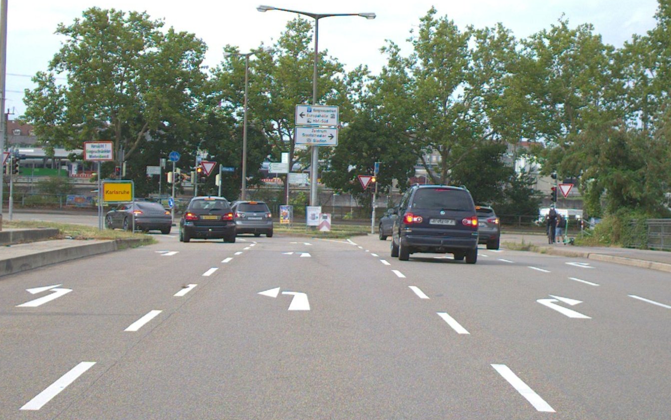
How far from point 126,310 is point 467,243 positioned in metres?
19.1

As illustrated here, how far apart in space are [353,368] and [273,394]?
70.1 inches

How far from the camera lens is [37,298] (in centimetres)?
2108

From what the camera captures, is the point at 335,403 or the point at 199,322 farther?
the point at 199,322

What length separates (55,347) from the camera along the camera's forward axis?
1498 cm

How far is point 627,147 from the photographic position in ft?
220

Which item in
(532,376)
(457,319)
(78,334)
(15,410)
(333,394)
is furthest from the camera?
(457,319)

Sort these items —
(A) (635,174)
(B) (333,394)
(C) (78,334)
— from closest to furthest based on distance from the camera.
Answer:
(B) (333,394)
(C) (78,334)
(A) (635,174)

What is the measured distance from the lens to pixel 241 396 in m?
11.9

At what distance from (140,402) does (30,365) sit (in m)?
2.41

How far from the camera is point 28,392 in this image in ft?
38.9

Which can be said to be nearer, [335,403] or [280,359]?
[335,403]

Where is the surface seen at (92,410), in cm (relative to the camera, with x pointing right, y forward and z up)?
(-156, 1099, -128)

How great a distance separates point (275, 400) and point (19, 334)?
5.33m

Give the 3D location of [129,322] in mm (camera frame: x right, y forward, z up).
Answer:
(-2124, 17706, -1156)

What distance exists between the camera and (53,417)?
1069cm

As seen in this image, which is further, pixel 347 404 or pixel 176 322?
pixel 176 322

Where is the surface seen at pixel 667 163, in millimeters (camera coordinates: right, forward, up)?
(12715, 65484, 1765)

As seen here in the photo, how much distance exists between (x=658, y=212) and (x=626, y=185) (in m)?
8.40

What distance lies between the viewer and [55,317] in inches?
714

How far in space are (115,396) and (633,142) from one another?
57.0 meters

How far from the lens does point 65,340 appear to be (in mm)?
15682

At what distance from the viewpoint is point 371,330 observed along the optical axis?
17291 millimetres
